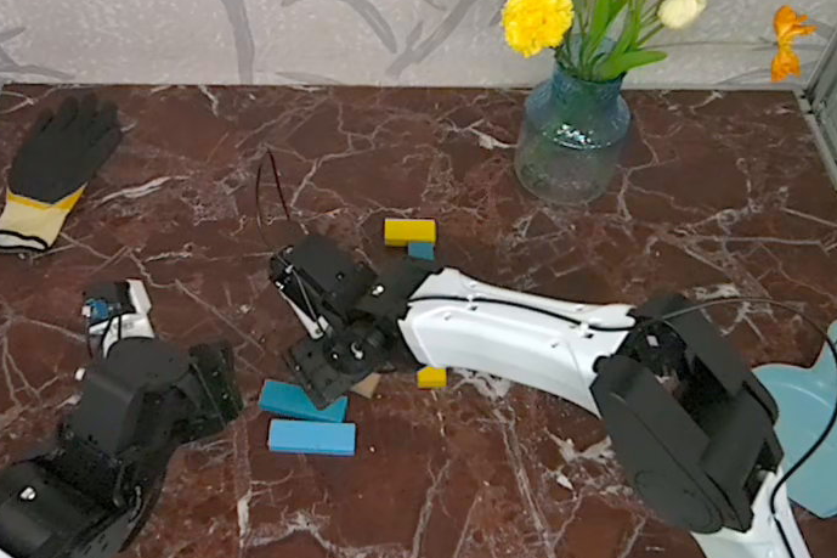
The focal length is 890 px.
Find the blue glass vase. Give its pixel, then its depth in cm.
(573, 122), 102.9 cm
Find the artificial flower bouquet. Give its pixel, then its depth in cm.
(620, 6), 98.7 cm
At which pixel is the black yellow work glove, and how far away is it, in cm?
(56, 155), 115.6 cm
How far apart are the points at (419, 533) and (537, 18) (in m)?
0.52
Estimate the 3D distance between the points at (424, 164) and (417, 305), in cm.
49.5
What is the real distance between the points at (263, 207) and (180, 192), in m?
0.11
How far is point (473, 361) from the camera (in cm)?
64.9
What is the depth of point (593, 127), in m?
1.05
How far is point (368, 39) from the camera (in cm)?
121.3
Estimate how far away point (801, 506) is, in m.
0.87
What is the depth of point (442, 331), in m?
0.65
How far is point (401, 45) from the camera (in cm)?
122.6
